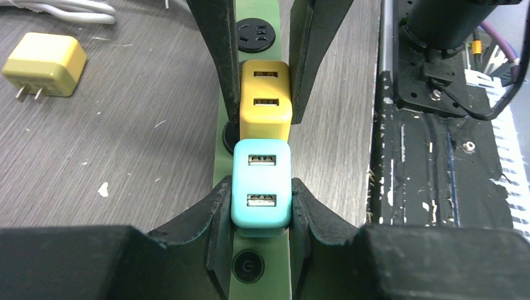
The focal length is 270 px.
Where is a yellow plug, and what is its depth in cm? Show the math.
Location: (47, 60)
Edge pixels: (44, 34), (44, 95)
Span in pixels = 95 - 34 = 61 px
Actual span: about 5.0 cm
Depth = focal length * actual span / span in pixels = 270 * 5.0 / 61 = 22.1 cm
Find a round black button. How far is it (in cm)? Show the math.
Location: (249, 265)
Edge pixels: (248, 249), (248, 283)
Span in pixels = 283 - 249 = 34 px
Actual span: about 1.7 cm
Depth = focal length * actual span / span in pixels = 270 * 1.7 / 34 = 13.5 cm
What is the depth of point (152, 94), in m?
0.232
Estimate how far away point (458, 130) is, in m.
0.241
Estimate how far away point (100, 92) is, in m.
0.227
